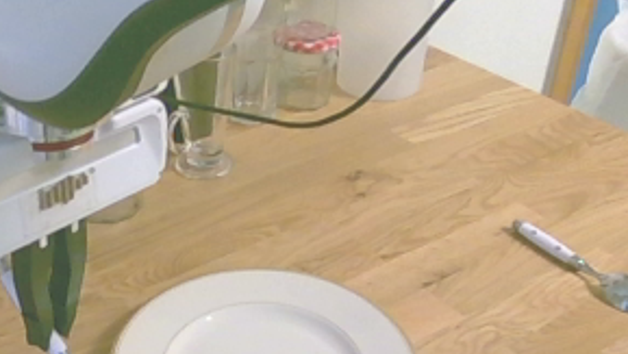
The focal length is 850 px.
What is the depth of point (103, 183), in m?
0.58
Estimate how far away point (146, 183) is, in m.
0.62
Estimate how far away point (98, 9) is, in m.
0.34
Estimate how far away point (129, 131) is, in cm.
58.9
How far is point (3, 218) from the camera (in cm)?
52.7
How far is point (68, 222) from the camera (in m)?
0.57
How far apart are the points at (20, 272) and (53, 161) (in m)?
0.09
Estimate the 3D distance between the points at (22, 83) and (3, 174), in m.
0.15
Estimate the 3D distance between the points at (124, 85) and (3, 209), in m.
0.18
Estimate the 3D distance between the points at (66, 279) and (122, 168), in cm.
8.8
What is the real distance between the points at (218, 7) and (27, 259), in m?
0.28
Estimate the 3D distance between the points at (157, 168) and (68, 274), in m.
0.10
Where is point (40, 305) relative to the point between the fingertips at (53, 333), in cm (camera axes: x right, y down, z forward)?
-0.3, -2.3, -3.6
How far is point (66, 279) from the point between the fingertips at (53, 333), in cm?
5.2
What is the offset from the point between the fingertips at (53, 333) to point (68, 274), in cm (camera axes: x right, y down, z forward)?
1.5, -4.4, -2.9
